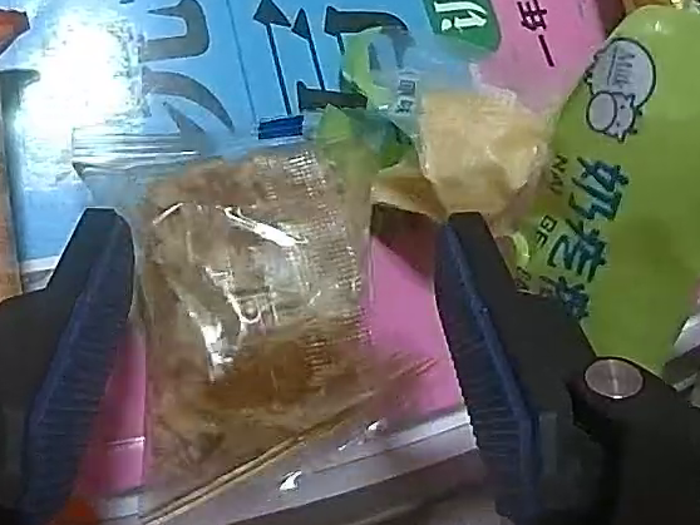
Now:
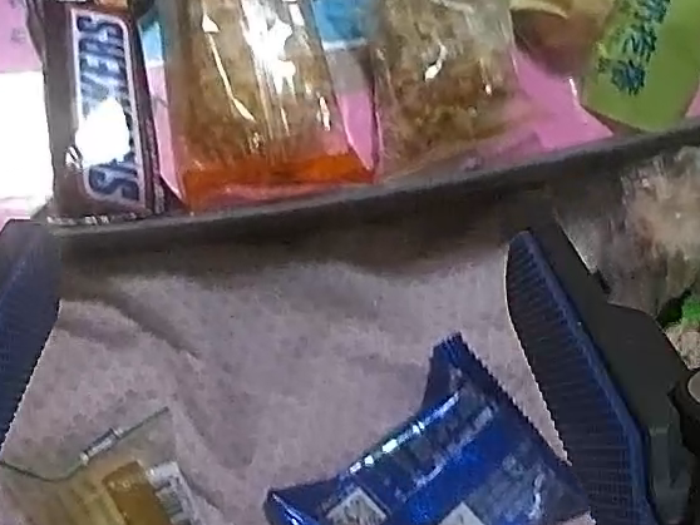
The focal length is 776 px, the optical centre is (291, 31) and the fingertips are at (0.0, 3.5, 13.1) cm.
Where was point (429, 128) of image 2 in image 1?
[224, 434]
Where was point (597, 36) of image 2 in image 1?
[509, 238]
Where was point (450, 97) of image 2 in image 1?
[256, 393]
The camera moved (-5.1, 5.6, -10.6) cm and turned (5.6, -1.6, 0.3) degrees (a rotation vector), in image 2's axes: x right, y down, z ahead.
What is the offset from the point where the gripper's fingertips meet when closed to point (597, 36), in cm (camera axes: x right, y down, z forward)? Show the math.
Match in image 1: (509, 238)
Lens distortion: large, but it has little effect on this depth
Corrected for the turn = (509, 238) rotated by (-5.6, 1.6, -0.3) degrees = (541, 323)
Shift in y = 323 - 36 = 287 px
Pixels from centre = 323 - 31 = 292 px
Depth = (focal length * move down - pixels from centre * move ahead) / shift = (776 * 5.6 - 292 * (-10.6)) / 287 = (4345.6 - (-3095.2)) / 287 = 7440.8 / 287 = 25.9 cm
Right of the camera ~ 10.8 cm
Down from the camera ~ 0.2 cm
From the fingertips = (right, down, depth) - fingertips = (10.8, 0.2, 25.9) - (0.0, 3.5, 13.1) = (10.8, -3.3, 12.8) cm
Would closing now pinch that exact spot? no
